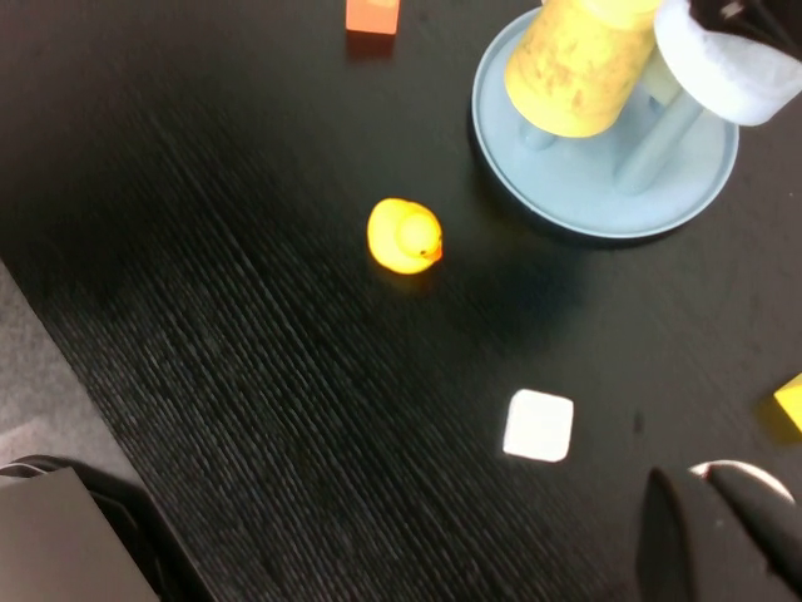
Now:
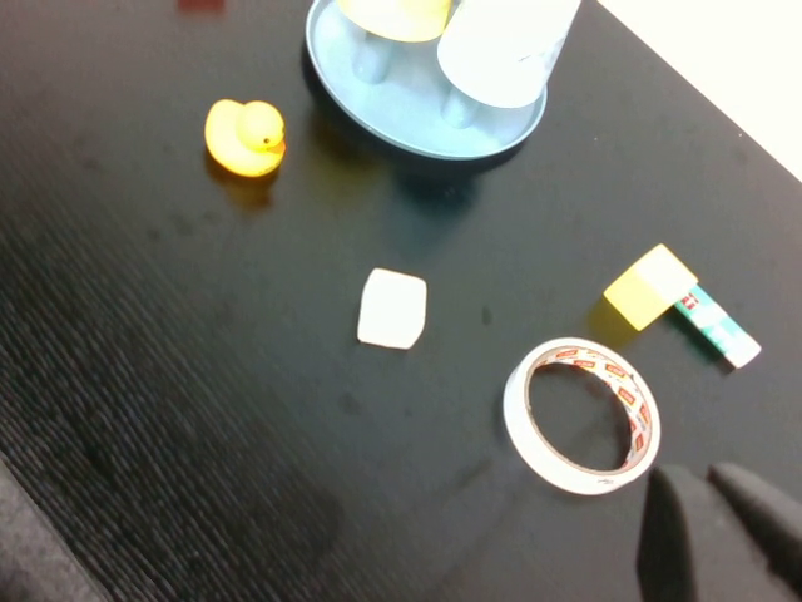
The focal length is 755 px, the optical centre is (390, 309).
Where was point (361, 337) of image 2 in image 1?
[507, 450]
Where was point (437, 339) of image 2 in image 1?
[586, 449]
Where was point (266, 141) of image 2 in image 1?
[422, 252]
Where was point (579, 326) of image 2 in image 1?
[742, 434]
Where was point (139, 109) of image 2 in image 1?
[308, 205]
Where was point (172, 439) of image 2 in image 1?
[331, 550]
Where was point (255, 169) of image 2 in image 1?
[412, 268]
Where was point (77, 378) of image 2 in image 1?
[254, 489]
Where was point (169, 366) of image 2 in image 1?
[330, 478]
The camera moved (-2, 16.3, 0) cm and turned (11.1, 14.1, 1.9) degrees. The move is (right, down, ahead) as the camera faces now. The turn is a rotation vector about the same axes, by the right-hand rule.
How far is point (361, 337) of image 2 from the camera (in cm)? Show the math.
Same point in image 1: (507, 450)
Lens distortion: small
Corrected for the turn = (507, 450) rotated by (-11.1, -14.1, -1.9) degrees = (328, 607)
Disparity in y = 607 - 337 = 270 px
Pixels from centre = 607 - 309 = 298 px
Depth = (focal length * move down - pixels from centre * move ahead) / disparity = (755 * 16.3 - 298 * 0) / 270 = (12306.5 - 0) / 270 = 12306.5 / 270 = 45.6 cm
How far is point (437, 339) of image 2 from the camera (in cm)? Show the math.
Same point in image 1: (586, 449)
Lens distortion: small
Corrected for the turn = (586, 449) rotated by (-11.1, -14.1, -1.9) degrees = (408, 597)
Disparity in y = 597 - 339 = 258 px
Pixels from centre = 597 - 309 = 288 px
Depth = (focal length * move down - pixels from centre * move ahead) / disparity = (755 * 16.3 - 288 * 0) / 258 = (12306.5 - 0) / 258 = 12306.5 / 258 = 47.7 cm
